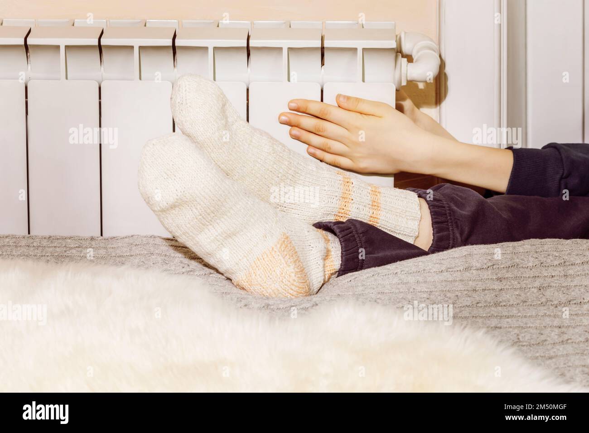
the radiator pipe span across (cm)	4
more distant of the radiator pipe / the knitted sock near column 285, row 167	radiator pipe
